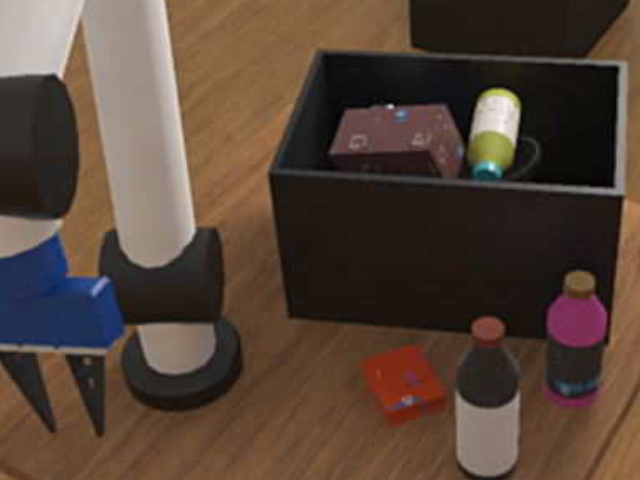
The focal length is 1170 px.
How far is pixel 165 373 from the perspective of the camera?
1.321 metres

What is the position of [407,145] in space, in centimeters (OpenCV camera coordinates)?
(9.6, -10.4, 128.5)

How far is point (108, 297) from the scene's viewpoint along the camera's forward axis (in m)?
0.894

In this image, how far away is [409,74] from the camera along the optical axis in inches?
57.41

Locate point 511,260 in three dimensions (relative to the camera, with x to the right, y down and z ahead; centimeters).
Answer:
(21.1, 2.3, 128.9)

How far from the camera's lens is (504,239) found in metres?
1.271

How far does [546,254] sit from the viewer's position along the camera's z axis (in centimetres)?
127.3

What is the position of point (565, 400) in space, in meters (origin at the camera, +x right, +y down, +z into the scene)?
(0.266, 0.174, 1.270)

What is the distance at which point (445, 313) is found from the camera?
1.361 meters

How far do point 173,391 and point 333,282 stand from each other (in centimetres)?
22.3

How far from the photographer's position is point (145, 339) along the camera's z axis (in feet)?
4.272

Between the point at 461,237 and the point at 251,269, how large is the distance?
0.326 metres

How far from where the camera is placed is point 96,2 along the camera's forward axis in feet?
3.595

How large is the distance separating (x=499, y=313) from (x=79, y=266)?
67.79 inches

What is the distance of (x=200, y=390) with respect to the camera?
130.2 cm
